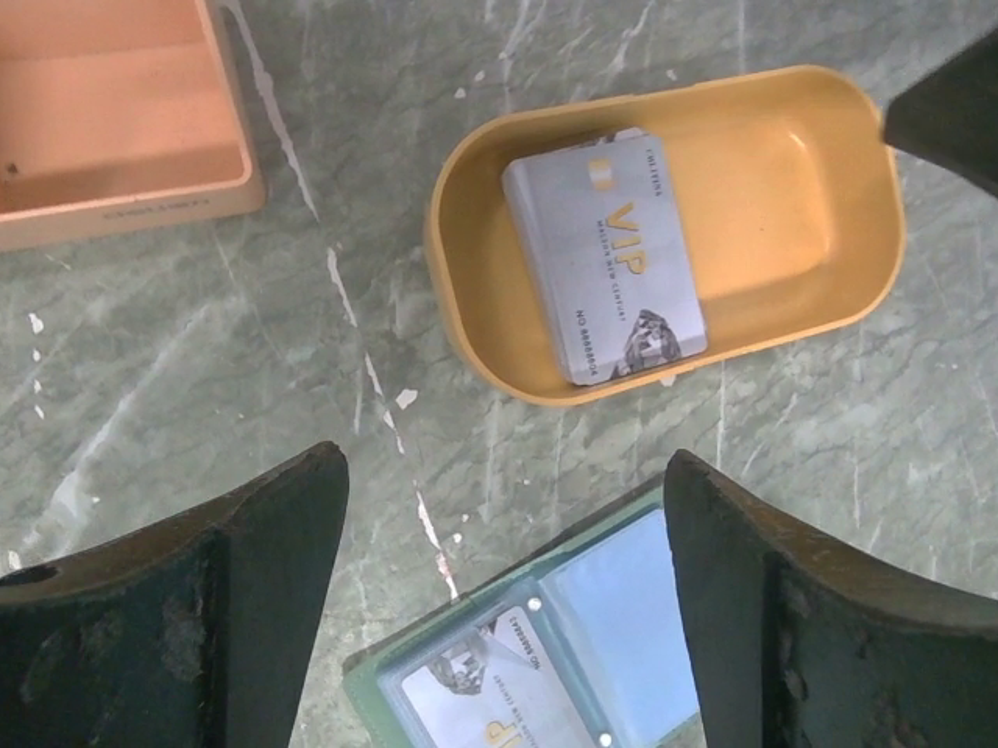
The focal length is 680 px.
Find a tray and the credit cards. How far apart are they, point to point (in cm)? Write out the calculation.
Tray: pixel (457, 296), depth ≈ 25.6 cm
Credit cards: pixel (602, 257), depth ≈ 25.3 cm
Offset in the image plane ≈ 5.6 cm
Depth offset = 25.6 - 25.3 = 0.3 cm
Straight-line distance = √(offset in the image plane² + depth offset²) = √(5.6² + 0.3²) = 5.6 cm
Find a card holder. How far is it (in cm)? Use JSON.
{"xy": [559, 655], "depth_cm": 27.5}
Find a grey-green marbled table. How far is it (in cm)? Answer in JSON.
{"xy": [106, 390], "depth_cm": 23.6}
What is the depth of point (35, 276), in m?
0.229
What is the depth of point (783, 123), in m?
0.297
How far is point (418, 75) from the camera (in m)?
0.260
